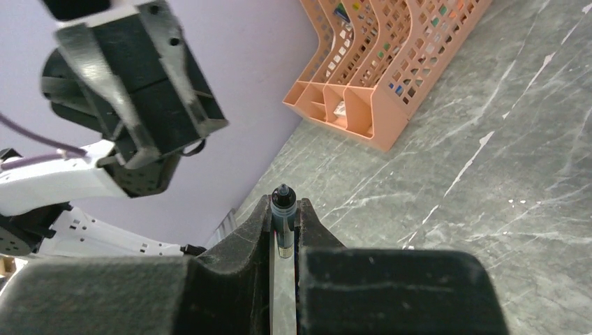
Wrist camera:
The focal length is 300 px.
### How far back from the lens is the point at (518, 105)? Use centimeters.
Approximately 36.4 cm.

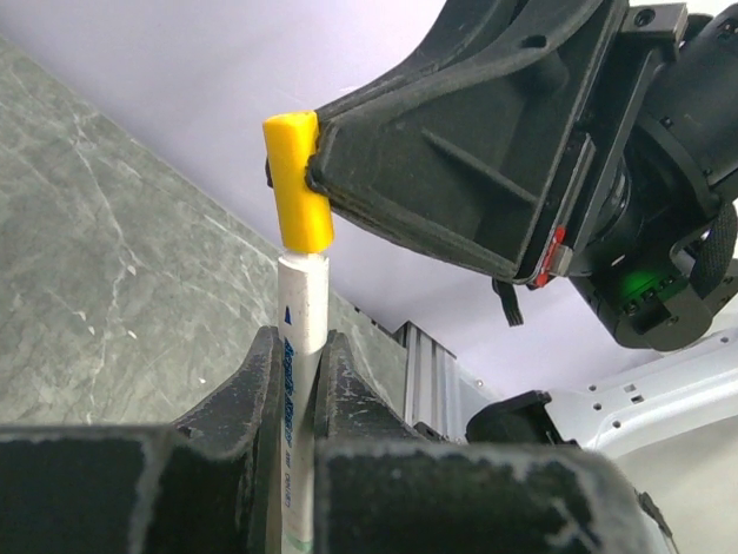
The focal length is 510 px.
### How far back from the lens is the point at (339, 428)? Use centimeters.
Approximately 7.9 cm.

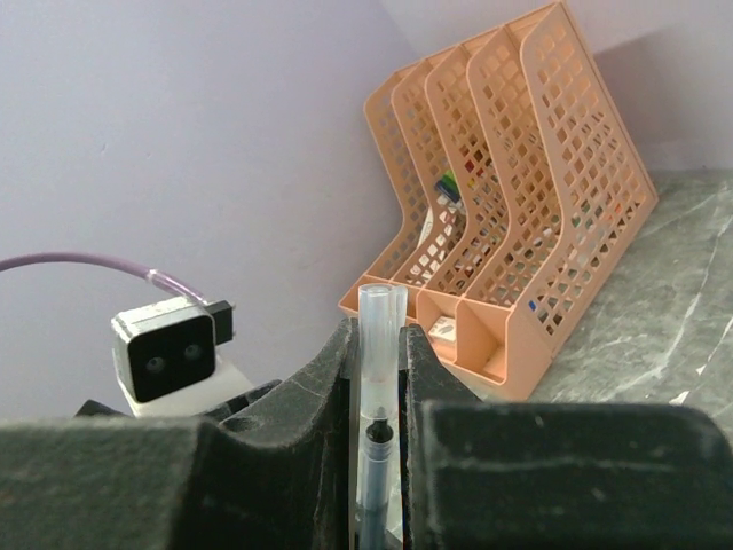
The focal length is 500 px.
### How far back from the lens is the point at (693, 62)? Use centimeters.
Approximately 50.3 cm.

